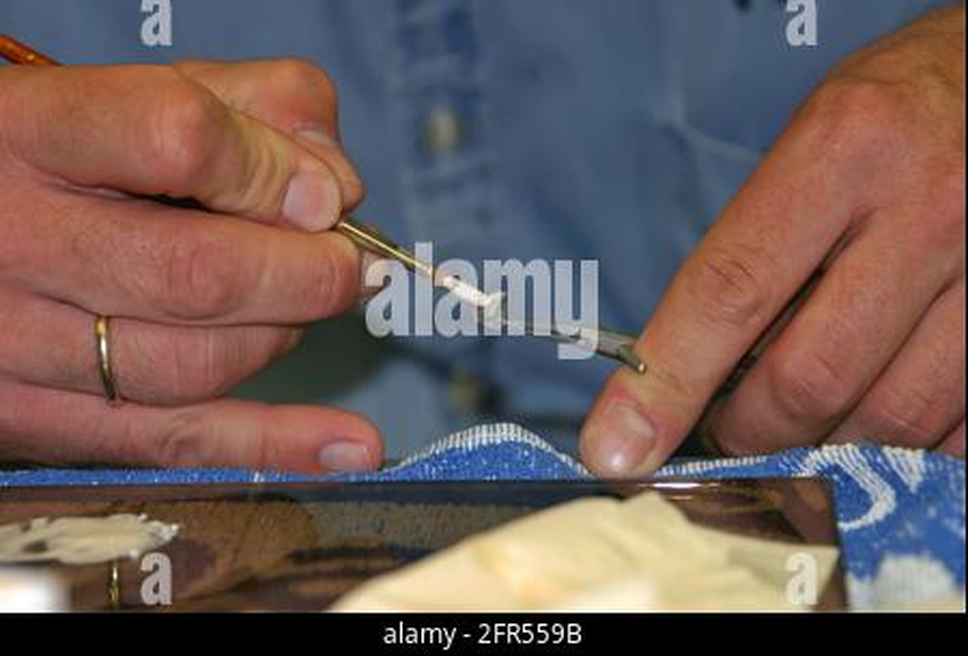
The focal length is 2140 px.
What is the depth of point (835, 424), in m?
0.470
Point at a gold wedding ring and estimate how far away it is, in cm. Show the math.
Location: (106, 360)
Edge pixels: (100, 317), (112, 403)
Span in the image = sqrt((112 - 100)**2 + (403 - 317)**2) = 87 px
Physical span ~ 2.0 cm
Depth = focal length * physical span / span in the image = 2140 * 2.0 / 87 = 49.2 cm
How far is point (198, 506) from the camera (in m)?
0.429
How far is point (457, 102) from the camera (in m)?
0.583
